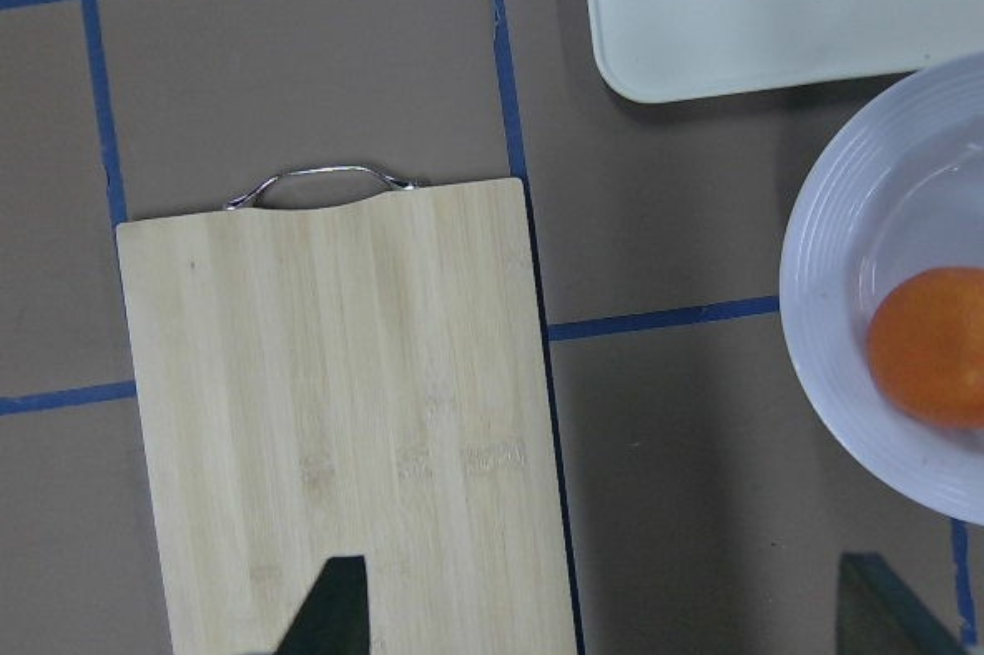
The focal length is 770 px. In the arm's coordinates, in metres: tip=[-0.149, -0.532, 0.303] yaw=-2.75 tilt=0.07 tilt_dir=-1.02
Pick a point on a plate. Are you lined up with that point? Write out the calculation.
Plate: pixel (943, 175)
Where the gripper would land: (562, 372)
Gap right in the image ≈ 0.217 m
Gap up in the image ≈ 0.115 m
Image right, in the arm's axes = (cos(yaw), sin(yaw)) = (cos(-2.75), sin(-2.75)) = (-0.924, -0.382)
Image up, in the arm's axes = (-sin(yaw), cos(yaw)) = (0.382, -0.924)
Move = gap right × image right + gap up × image up = 0.217 × (-0.924, -0.382) + 0.115 × (0.382, -0.924) = (-0.157, -0.189) m
New position = tip + move = (-0.149, -0.532) + (-0.157, -0.189) = (-0.306, -0.721) m
Length of the move = √((-0.157)² + (-0.189)²) = 0.246 m
Lined up (within 0.02 m)? 0.246 ≥ 0.02, so no
